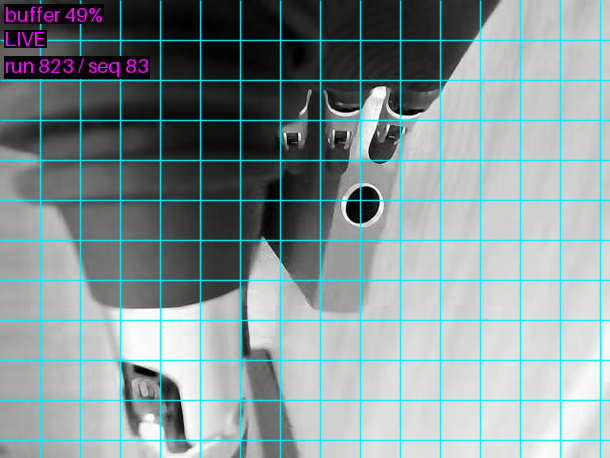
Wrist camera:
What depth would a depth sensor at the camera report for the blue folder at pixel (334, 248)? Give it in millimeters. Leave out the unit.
205
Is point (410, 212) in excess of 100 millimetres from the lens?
Yep.
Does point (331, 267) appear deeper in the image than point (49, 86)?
Yep.
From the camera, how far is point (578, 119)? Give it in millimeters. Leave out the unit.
98
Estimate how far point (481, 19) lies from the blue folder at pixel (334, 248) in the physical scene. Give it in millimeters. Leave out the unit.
155
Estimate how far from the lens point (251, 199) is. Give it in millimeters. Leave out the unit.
62
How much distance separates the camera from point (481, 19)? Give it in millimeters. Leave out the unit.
60
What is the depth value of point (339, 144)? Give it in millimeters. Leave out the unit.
140
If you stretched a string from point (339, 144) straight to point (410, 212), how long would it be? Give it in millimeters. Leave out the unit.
69
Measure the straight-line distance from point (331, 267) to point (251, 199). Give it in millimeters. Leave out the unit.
154
